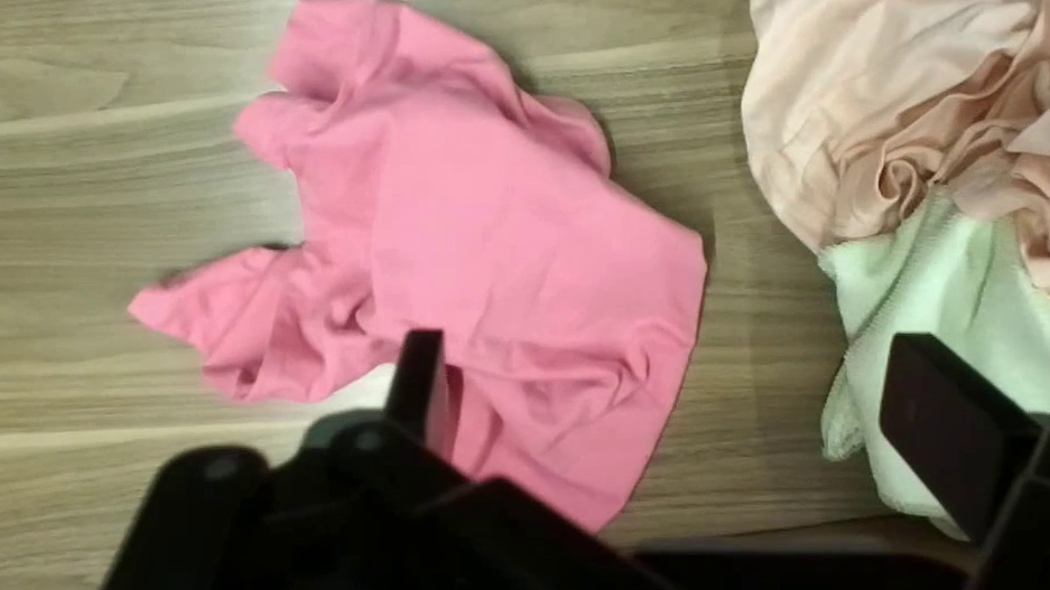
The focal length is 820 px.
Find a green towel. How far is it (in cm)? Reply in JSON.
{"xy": [981, 298], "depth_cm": 34.8}
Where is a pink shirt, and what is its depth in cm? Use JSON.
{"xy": [498, 232], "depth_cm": 36.9}
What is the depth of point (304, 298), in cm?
40.5
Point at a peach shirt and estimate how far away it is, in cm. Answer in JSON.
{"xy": [981, 64], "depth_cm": 37.0}
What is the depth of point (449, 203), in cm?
36.4
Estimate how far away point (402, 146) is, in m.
0.357
